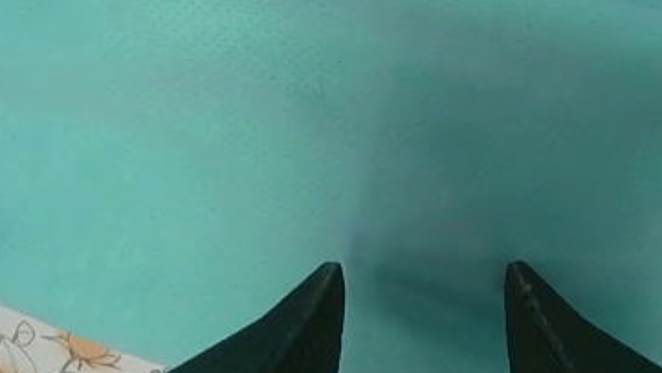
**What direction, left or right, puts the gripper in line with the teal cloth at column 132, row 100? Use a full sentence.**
To reach the teal cloth at column 132, row 100, the hand has to go left.

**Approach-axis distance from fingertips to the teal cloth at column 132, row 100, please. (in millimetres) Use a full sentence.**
Along where the gripper points, the separation between its tips and the teal cloth at column 132, row 100 is 35 mm.

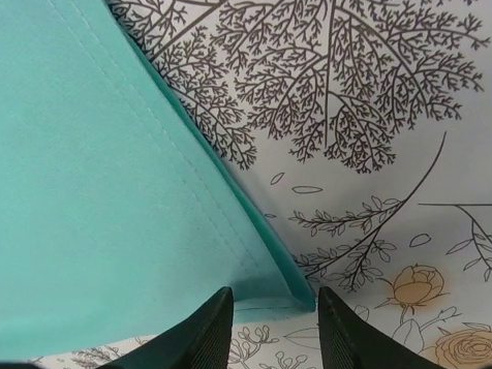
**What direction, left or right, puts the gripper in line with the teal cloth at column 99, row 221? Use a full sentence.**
To reach the teal cloth, the hand has to go left.

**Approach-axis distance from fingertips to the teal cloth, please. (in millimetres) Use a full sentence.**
Along where the gripper points, the separation between its tips and the teal cloth is 20 mm.

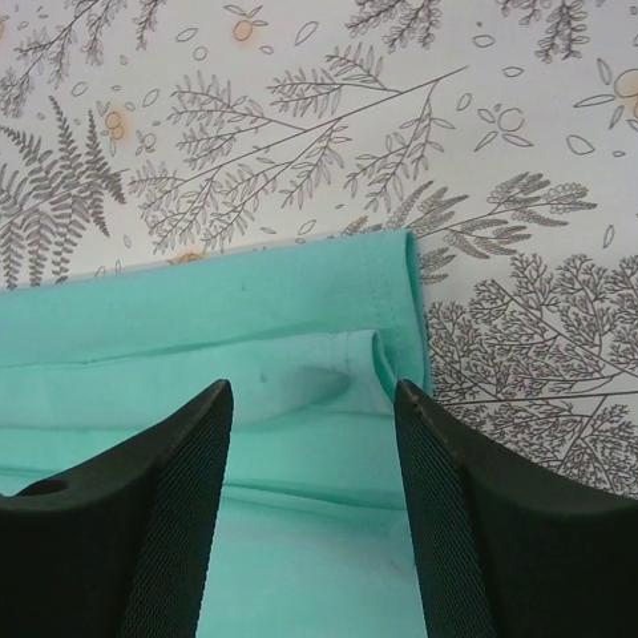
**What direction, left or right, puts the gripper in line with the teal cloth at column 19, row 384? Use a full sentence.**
To reach the teal cloth, the hand has to go left.

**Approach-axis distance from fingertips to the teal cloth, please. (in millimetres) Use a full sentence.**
Along where the gripper points, the separation between its tips and the teal cloth is 79 mm.

